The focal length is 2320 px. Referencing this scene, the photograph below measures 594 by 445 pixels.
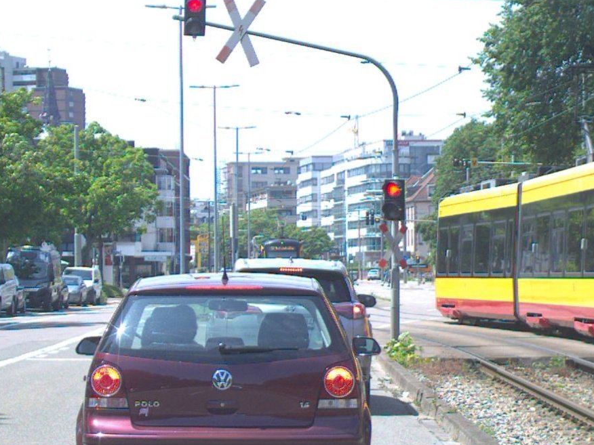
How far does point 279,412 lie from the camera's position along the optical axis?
39.8 feet

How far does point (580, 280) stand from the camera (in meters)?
45.0

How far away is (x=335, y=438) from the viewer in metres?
12.1

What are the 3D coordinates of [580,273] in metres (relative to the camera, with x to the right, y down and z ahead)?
(5.45, 0.98, 44.64)

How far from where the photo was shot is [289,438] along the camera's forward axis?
472 inches

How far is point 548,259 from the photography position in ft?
166

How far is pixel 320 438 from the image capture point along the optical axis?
12.1 metres

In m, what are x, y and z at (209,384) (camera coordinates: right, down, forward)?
(-0.46, 0.84, 12.14)

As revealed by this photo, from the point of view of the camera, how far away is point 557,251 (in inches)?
1886

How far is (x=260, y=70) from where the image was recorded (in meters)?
41.9

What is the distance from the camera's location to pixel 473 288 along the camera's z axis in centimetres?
5919
